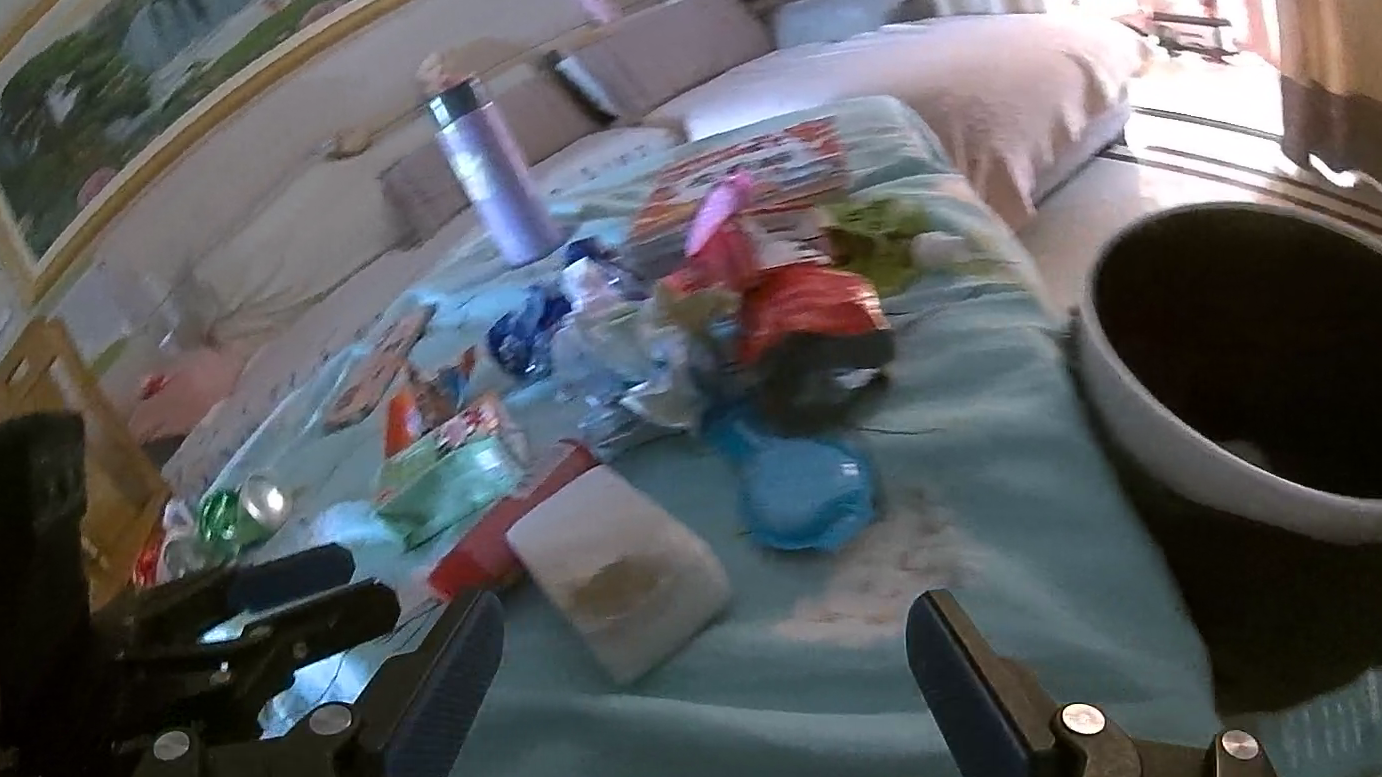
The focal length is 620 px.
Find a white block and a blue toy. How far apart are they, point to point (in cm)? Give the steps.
White block: pixel (618, 573), depth ≈ 19.0 cm
Blue toy: pixel (803, 493), depth ≈ 20.7 cm
Offset across the image ≈ 6.5 cm
Depth offset = 20.7 - 19.0 = 1.7 cm
Total distance = √(offset across the image² + depth offset²) = √(6.5² + 1.7²) = 6.7 cm
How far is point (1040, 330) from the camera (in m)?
0.23
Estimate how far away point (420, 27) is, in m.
1.76
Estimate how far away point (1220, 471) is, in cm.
12.5
